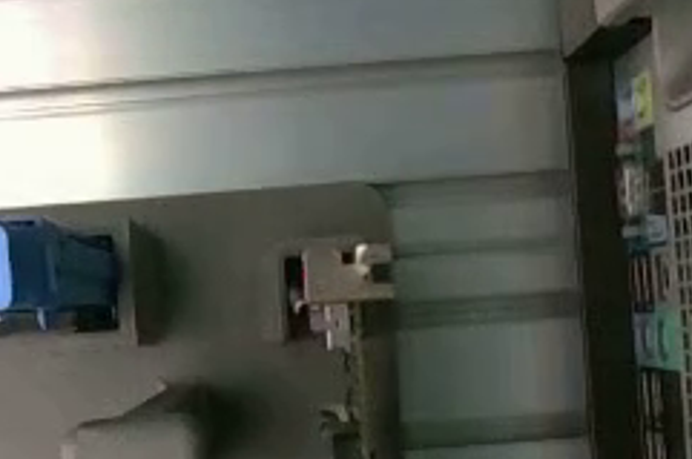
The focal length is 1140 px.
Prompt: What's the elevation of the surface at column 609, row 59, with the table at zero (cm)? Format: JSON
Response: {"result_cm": 1.8}

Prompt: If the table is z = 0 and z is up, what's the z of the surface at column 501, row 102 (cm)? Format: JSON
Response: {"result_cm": 0.0}

